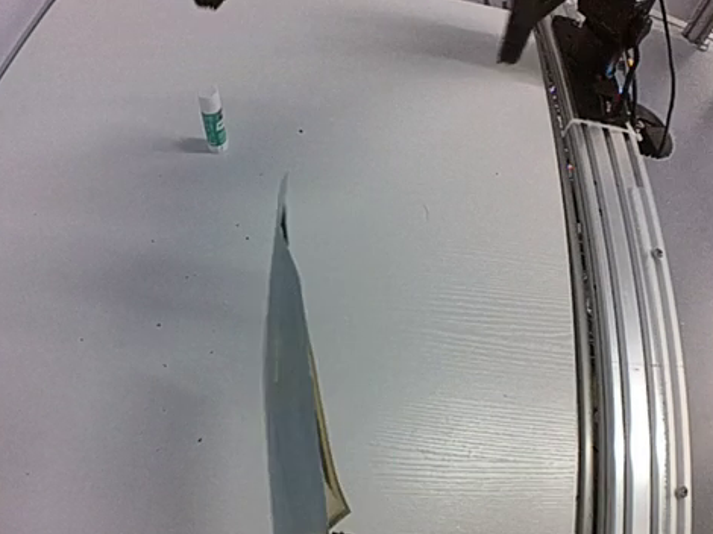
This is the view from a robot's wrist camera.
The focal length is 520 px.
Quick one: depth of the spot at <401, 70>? 0.580 m, roughly.
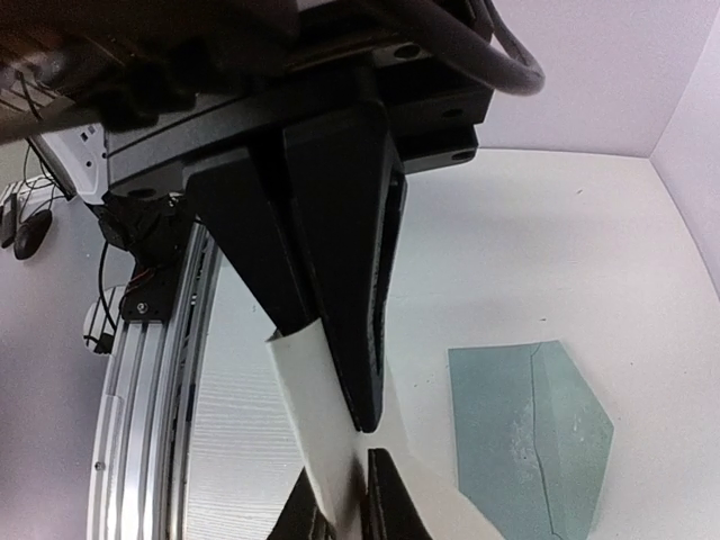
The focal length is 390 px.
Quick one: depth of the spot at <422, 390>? 0.374 m, roughly.
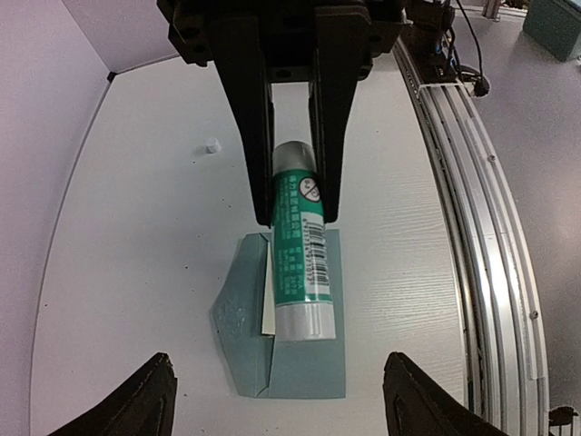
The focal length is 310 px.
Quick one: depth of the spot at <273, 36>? 0.119 m, roughly.
